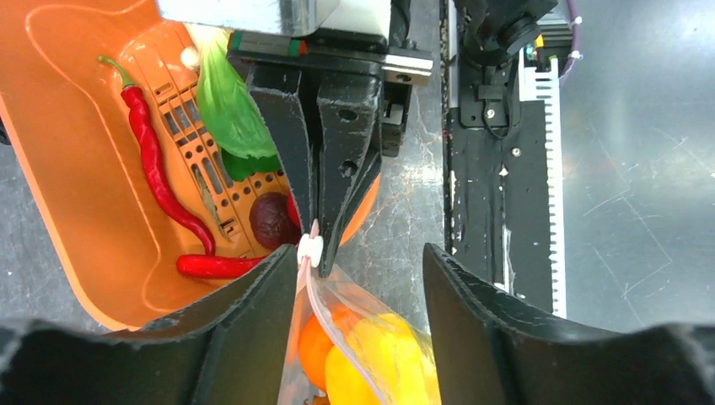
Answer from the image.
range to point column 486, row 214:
43 centimetres
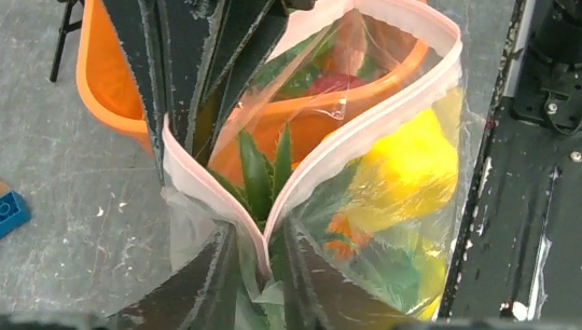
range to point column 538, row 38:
50 centimetres
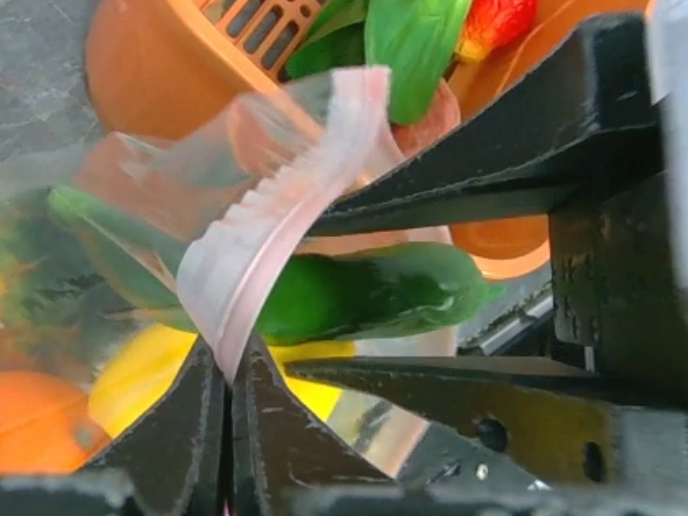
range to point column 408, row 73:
45 centimetres
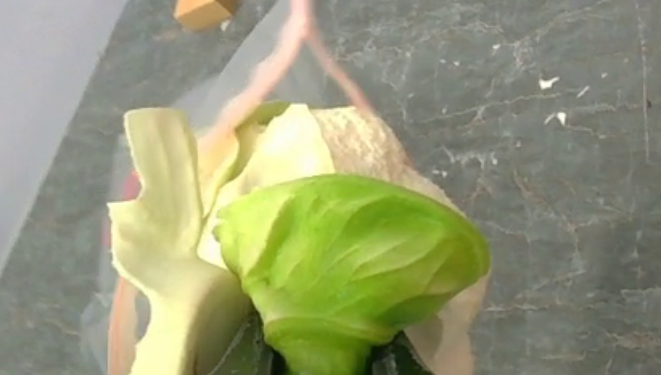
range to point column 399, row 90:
46 centimetres
